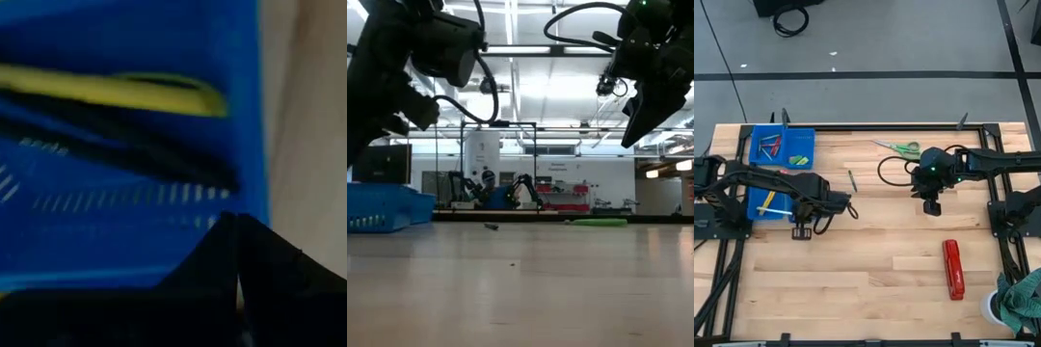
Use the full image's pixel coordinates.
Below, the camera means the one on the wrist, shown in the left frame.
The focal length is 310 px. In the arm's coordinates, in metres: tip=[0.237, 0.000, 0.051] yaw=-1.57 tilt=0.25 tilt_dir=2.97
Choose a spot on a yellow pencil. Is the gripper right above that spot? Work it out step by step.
Yellow pencil: at (67, 88)
Going straight down, the gripper lands at: (237, 141)
Offset right in the image ≈ -0.071 m
Offset up in the image ≈ 0.036 m
Image right, in the arm's axes = (cos(yaw), sin(yaw)) = (cos(-1.57), sin(-1.57)) = (0.001, -1.000)
Image up, in the arm's axes = (-sin(yaw), cos(yaw)) = (1.000, 0.001)
Move = offset right × image right + offset up × image up = -0.071 × (0.001, -1.000) + 0.036 × (1.000, 0.001) = (0.036, 0.071) m
New position = tip + move = (0.237, 0.000) + (0.036, 0.071) = (0.273, 0.071) m
Length of the move = √(0.036² + 0.071²) = 0.080 m
Lined up (within 0.02 m)? 0.080 ≥ 0.02, so no
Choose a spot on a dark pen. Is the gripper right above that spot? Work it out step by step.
Dark pen: at (107, 154)
Going straight down, the gripper lands at: (237, 141)
Offset right in the image ≈ -0.064 m
Offset up in the image ≈ 0.001 m
Image right, in the arm's axes = (cos(yaw), sin(yaw)) = (cos(-1.57), sin(-1.57)) = (0.001, -1.000)
Image up, in the arm's axes = (-sin(yaw), cos(yaw)) = (1.000, 0.001)
Move = offset right × image right + offset up × image up = -0.064 × (0.001, -1.000) + 0.001 × (1.000, 0.001) = (0.001, 0.064) m
New position = tip + move = (0.237, 0.000) + (0.001, 0.064) = (0.238, 0.064) m
Length of the move = √(0.001² + 0.064²) = 0.064 m
Lined up (within 0.02 m)? 0.064 ≥ 0.02, so no
